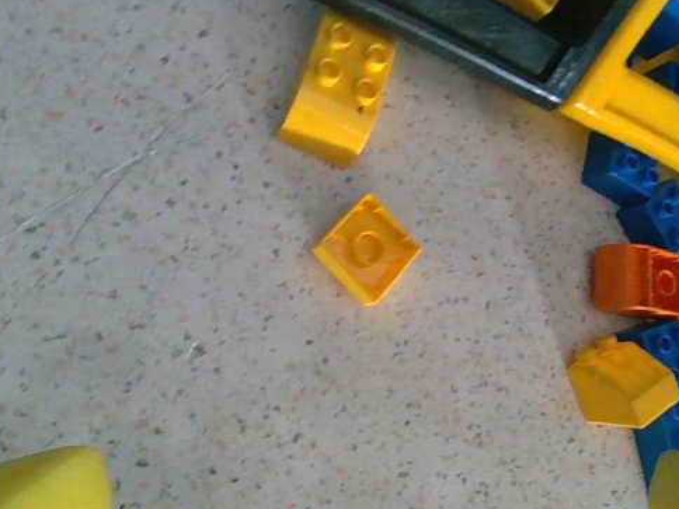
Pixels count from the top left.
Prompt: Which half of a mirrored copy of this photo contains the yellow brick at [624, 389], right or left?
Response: Left

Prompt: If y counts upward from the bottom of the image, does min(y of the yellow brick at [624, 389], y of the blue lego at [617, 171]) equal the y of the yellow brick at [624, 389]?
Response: Yes

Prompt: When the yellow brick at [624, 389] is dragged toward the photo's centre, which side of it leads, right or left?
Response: Left

